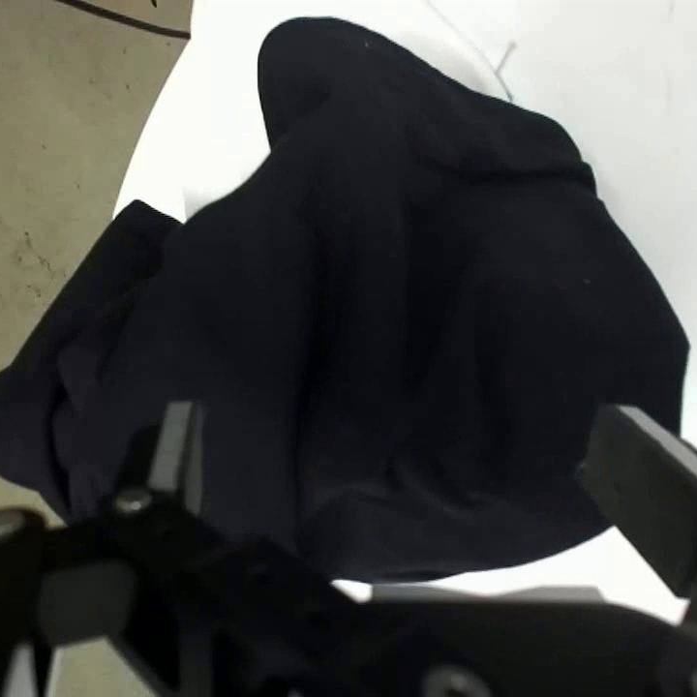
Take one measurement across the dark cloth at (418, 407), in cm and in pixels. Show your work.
Actual size ≈ 17.2 cm
Endpoints: (176, 222), (588, 538)
Size in the image = √((588 - 176)² + (538 - 222)²) = 519 px
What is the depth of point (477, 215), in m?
0.252
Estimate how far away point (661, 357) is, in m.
0.222
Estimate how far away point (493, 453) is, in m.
0.222
